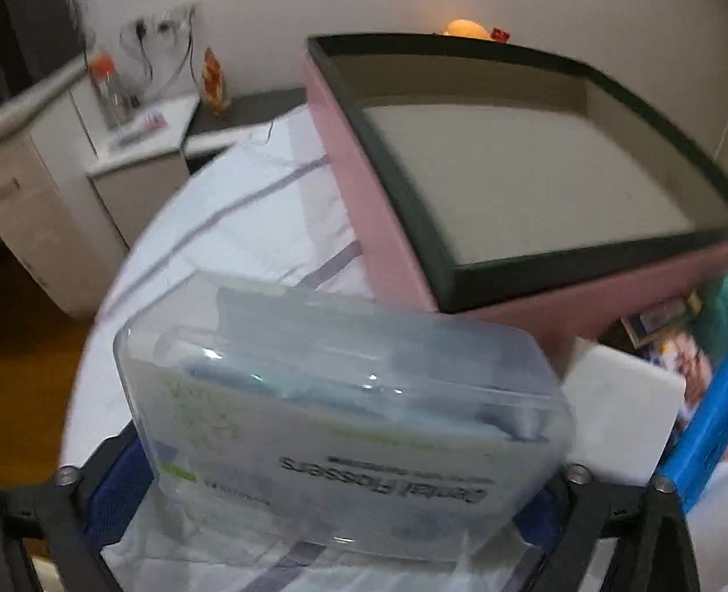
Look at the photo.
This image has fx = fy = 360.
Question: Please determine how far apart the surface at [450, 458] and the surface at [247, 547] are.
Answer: 3.0 inches

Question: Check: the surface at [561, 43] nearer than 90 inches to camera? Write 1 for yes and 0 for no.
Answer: 1

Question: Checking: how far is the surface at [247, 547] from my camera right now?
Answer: 3.4 inches

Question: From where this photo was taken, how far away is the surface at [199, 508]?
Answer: 3.0 inches

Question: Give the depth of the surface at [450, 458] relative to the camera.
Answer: 2.3 inches

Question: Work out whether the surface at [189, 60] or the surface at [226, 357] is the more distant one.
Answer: The surface at [189, 60]

